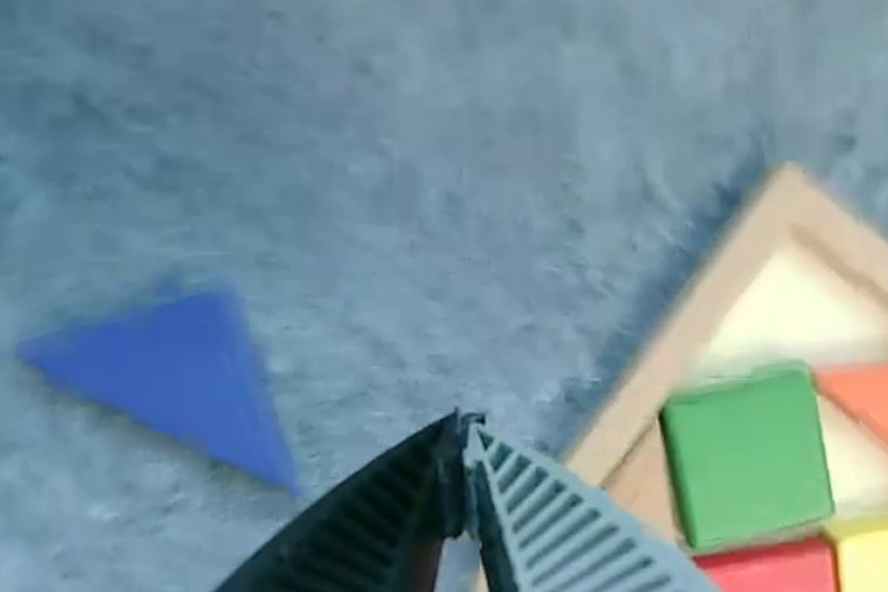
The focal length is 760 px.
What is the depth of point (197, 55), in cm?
16.8
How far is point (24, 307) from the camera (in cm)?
17.3
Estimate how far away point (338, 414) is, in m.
0.179
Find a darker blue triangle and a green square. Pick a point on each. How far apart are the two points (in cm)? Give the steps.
Darker blue triangle: at (168, 375), depth ≈ 16.7 cm
Green square: at (746, 452), depth ≈ 17.6 cm
Gap across the image ≈ 13.0 cm
Depth gap = 17.6 - 16.7 = 0.9 cm
Straight-line distance = sqrt(gap across the image^2 + depth gap^2) = sqrt(13.0^2 + 0.9^2) = 13.0 cm
